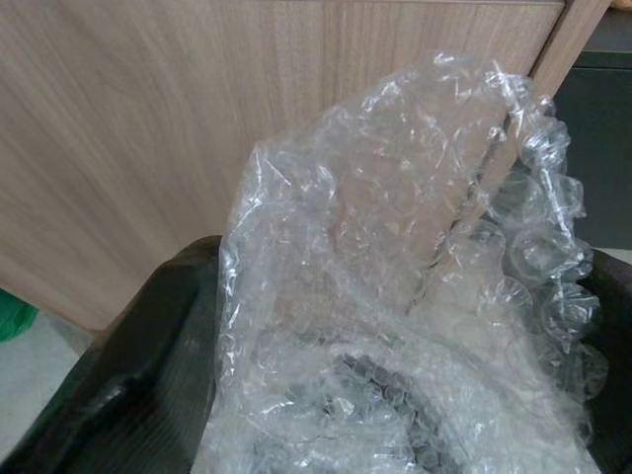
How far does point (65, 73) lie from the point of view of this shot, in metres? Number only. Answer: 0.196
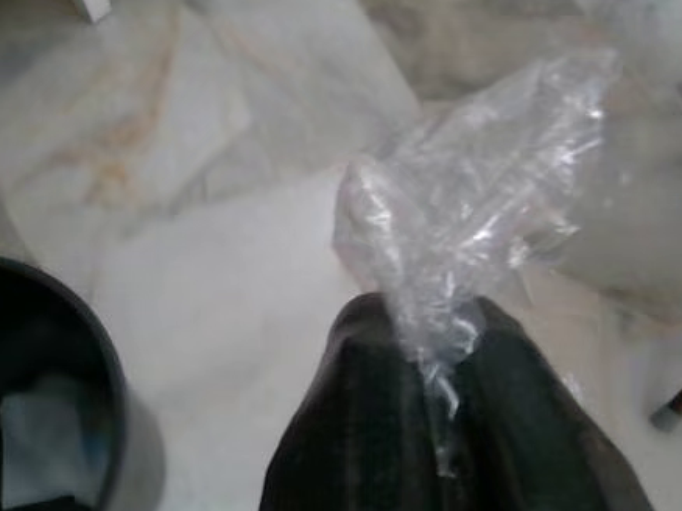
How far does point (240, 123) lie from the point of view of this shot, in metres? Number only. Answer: 0.896
